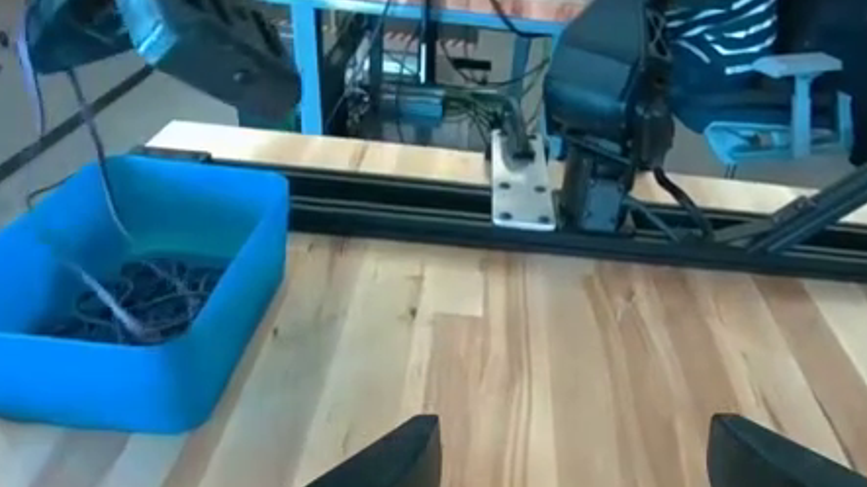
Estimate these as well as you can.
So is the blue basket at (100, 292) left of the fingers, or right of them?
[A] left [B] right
[A]
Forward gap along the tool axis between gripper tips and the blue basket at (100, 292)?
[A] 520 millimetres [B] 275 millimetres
[B]
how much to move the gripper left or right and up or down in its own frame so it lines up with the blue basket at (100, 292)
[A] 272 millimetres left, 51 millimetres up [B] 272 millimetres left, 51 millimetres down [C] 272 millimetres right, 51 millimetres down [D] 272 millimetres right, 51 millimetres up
[B]
